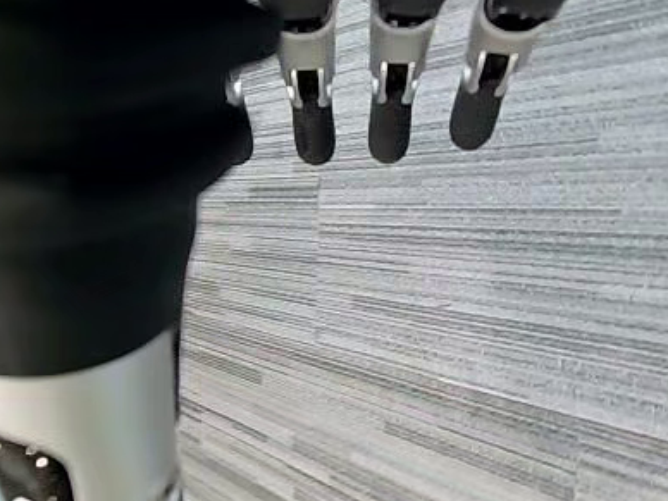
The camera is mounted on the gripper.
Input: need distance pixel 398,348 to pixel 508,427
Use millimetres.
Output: 181 millimeters.
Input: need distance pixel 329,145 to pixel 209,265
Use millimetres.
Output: 940 millimeters.
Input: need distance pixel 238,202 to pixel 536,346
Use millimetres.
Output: 599 millimeters.
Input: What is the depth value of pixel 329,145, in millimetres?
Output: 205 millimeters.
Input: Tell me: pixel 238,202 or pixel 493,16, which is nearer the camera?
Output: Pixel 493,16.
